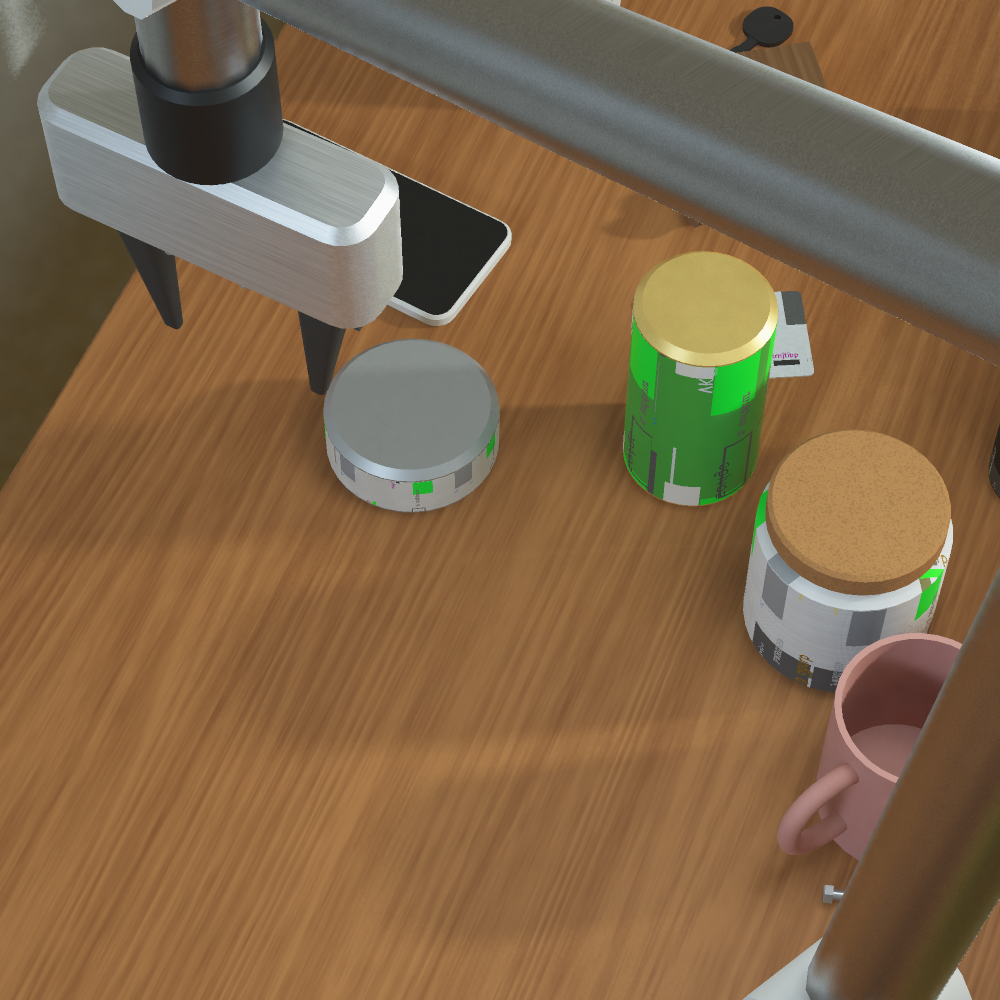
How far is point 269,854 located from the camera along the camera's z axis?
1.167 meters

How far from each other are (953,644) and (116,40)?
752 millimetres

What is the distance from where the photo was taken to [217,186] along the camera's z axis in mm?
950

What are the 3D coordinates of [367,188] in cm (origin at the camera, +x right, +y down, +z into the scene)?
(-4.8, -11.3, 94.7)

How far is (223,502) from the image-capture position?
4.172 ft

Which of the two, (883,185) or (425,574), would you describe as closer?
(883,185)

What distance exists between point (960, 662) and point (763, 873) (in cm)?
49.8

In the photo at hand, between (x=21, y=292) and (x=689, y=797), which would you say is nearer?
(x=689, y=797)

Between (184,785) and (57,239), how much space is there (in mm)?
564

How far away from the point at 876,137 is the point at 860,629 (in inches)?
22.70

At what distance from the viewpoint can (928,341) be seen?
1.326 metres

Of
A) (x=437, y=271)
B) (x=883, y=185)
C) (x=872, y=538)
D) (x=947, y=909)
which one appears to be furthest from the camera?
(x=437, y=271)

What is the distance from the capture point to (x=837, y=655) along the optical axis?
1179 mm

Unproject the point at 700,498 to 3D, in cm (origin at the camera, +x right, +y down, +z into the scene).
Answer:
(9.7, -0.1, 126.0)

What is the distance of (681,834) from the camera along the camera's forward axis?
3.848ft

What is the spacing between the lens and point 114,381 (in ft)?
4.303

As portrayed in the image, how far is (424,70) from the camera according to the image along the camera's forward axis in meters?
0.728

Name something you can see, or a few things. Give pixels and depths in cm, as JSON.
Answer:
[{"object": "jar", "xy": [845, 553], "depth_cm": 113.8}]
